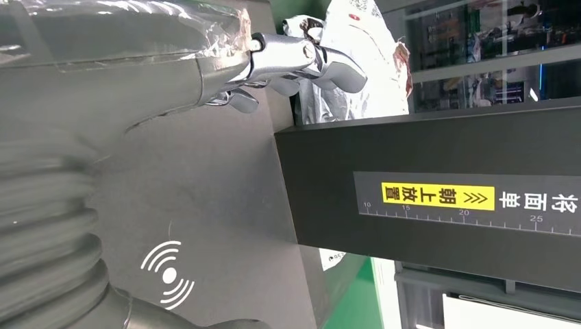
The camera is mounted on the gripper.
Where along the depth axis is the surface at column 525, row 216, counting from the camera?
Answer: That's 211 millimetres.
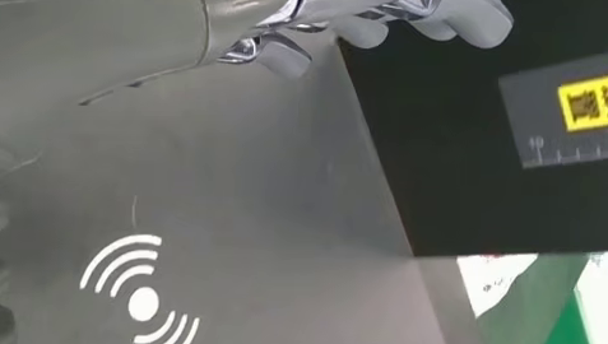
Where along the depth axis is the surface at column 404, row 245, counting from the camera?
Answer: That's 323 millimetres.
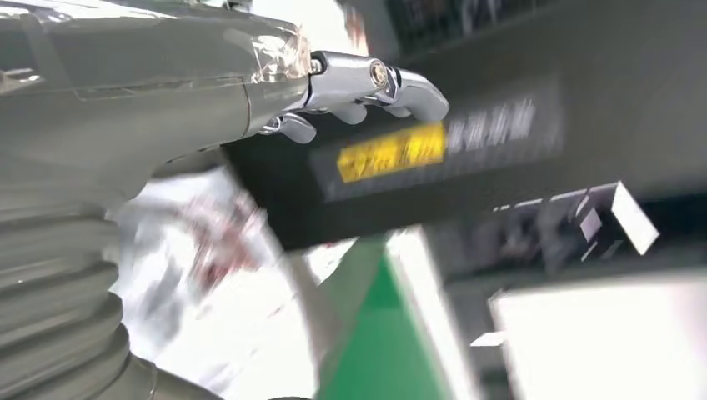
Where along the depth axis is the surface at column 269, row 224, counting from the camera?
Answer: That's 363 millimetres.
